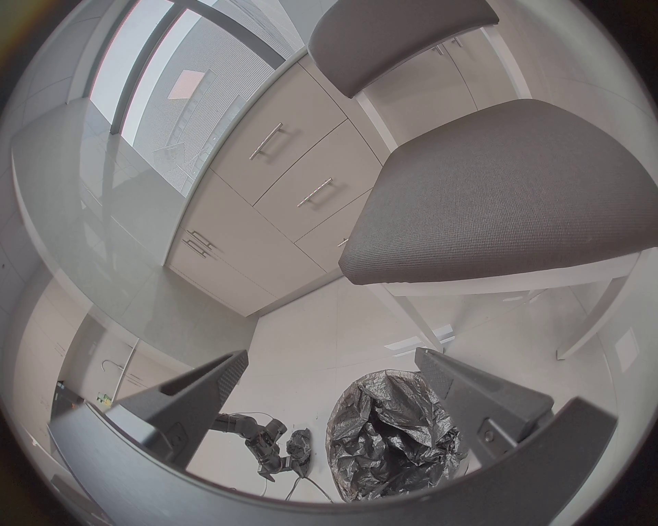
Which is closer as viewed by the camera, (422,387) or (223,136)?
(422,387)

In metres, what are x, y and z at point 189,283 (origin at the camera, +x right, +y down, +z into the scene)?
(-0.904, 0.125, 0.971)

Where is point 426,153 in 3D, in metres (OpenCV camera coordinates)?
(0.153, -0.171, 0.227)

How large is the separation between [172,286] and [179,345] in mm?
354

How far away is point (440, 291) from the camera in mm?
186

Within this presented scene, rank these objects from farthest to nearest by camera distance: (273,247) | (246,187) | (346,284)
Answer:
(346,284) > (273,247) > (246,187)

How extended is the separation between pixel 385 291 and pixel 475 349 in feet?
1.239

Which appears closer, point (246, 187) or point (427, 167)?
point (427, 167)

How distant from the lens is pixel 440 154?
0.643 feet

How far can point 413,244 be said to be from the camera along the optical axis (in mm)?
140

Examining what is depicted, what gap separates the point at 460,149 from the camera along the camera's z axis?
171 millimetres

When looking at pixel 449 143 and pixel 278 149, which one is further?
pixel 278 149

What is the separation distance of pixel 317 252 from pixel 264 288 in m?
0.413

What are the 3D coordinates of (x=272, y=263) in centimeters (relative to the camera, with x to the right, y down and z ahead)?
(-26.3, -0.3, 82.2)

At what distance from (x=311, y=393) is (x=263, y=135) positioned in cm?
91.7

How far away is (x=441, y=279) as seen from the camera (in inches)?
5.13

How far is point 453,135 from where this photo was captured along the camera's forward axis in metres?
0.208

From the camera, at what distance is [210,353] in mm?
896

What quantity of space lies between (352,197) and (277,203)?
10.64 inches

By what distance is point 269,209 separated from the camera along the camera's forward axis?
628 mm

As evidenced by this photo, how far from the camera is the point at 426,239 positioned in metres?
0.131

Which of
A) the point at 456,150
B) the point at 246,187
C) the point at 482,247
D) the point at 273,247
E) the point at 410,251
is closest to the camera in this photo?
the point at 482,247

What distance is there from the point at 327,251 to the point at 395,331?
41.5cm
